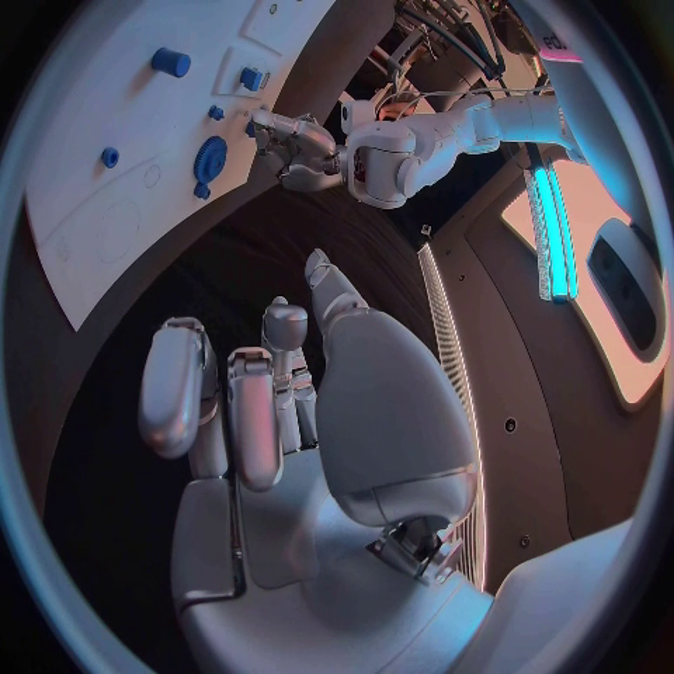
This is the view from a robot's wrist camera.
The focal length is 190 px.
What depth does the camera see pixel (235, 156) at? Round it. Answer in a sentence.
Seen from the camera, pixel (235, 156) lies at a depth of 25 cm.
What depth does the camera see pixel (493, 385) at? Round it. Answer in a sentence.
Seen from the camera, pixel (493, 385) lies at a depth of 107 cm.
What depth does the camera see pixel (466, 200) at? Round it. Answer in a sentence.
Seen from the camera, pixel (466, 200) lies at a depth of 211 cm.
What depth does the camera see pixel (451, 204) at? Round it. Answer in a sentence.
Seen from the camera, pixel (451, 204) lies at a depth of 220 cm.
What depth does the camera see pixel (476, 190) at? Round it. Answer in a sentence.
Seen from the camera, pixel (476, 190) lies at a depth of 200 cm.
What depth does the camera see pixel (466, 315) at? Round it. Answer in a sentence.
Seen from the camera, pixel (466, 315) lies at a depth of 153 cm.
